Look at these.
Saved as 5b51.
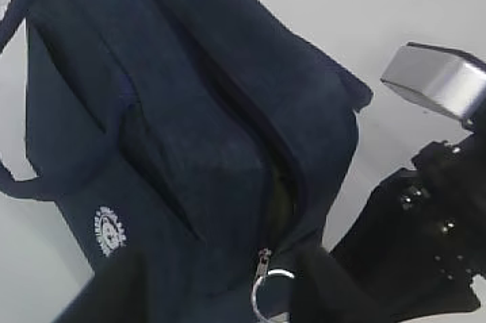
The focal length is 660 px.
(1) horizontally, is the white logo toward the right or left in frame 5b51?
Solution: Left.
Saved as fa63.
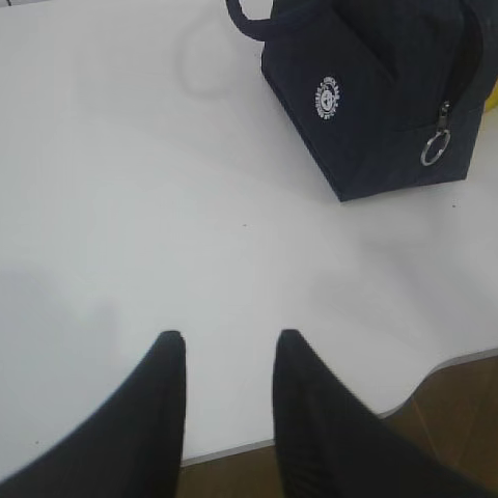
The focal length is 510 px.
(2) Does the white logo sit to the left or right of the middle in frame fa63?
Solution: Right.
